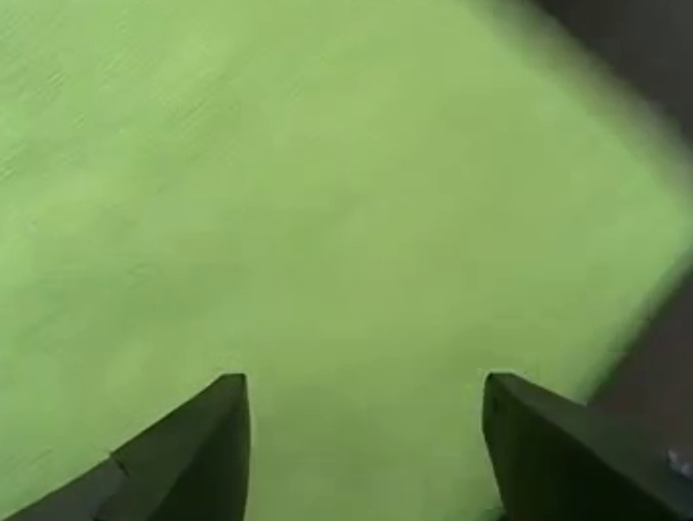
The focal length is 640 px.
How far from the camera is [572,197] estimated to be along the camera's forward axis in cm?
15.9

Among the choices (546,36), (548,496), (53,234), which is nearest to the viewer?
(548,496)

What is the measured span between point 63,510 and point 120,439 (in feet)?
0.23

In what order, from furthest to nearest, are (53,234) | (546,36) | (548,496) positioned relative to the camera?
1. (546,36)
2. (53,234)
3. (548,496)

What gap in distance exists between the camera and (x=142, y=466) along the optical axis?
0.229 ft

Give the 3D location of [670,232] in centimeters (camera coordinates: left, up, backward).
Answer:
(-8.0, 0.7, -16.2)

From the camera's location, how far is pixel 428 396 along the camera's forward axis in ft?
0.46

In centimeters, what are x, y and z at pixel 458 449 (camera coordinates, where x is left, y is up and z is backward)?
(-2.4, -4.1, -13.7)

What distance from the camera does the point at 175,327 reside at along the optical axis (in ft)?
0.44

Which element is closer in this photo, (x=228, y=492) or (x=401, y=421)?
(x=228, y=492)

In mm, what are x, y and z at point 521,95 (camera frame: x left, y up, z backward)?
(-43, 41, -164)

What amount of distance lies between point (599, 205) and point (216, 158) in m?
0.09

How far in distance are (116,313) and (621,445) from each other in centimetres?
9.9

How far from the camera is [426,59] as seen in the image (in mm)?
162

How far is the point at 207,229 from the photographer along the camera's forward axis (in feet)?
0.46

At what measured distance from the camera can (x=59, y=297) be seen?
5.13 inches

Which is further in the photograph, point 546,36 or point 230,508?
point 546,36

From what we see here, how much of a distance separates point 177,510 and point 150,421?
0.07 metres

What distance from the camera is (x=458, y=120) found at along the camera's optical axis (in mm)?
159

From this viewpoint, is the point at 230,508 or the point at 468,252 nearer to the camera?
the point at 230,508

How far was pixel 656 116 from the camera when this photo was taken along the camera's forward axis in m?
0.17

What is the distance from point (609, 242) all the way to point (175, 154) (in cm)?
10.5

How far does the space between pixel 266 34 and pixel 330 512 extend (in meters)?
0.11
